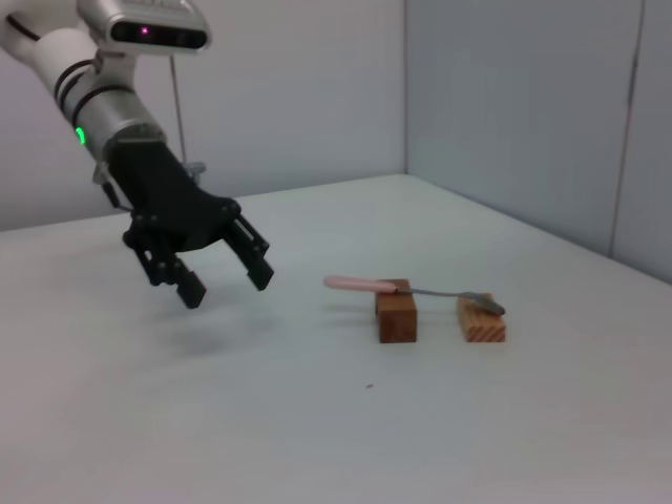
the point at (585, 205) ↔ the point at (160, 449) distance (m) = 0.504
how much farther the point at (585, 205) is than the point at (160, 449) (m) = 0.293
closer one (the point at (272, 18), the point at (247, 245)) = point at (247, 245)
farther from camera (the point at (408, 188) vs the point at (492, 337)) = point at (408, 188)
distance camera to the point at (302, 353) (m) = 0.499
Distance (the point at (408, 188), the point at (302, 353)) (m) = 0.487
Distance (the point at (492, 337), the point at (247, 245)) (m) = 0.207
